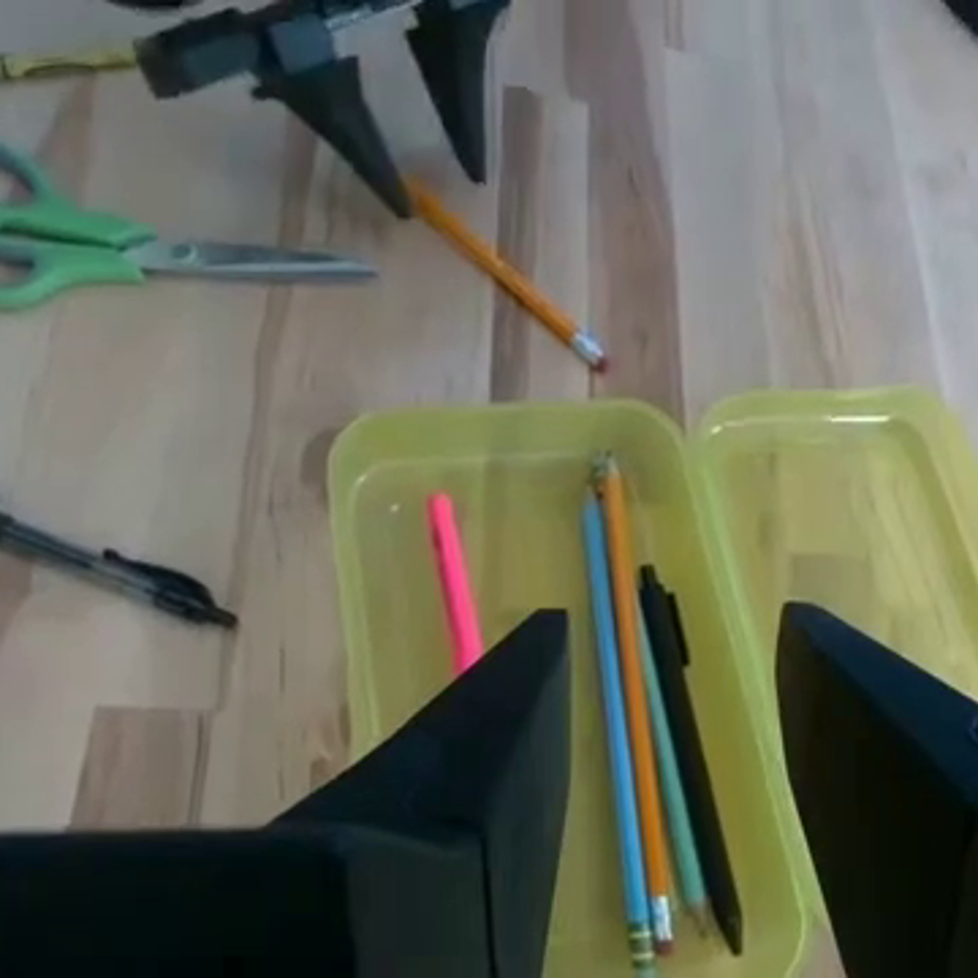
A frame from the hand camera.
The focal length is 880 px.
If one sentence says the box at [816, 503] is not left of centre and another says the box at [816, 503] is not right of centre, which sentence is wrong, the second or the first? the second
If the pink marker at [441, 514] drifted to the right in the image, would it gain clearance from the blue pencil at [639, 935]? no
If you traced a finger across the picture starting from its right side, would it hit the blue pencil at [639, 935] after the pink marker at [441, 514]? no
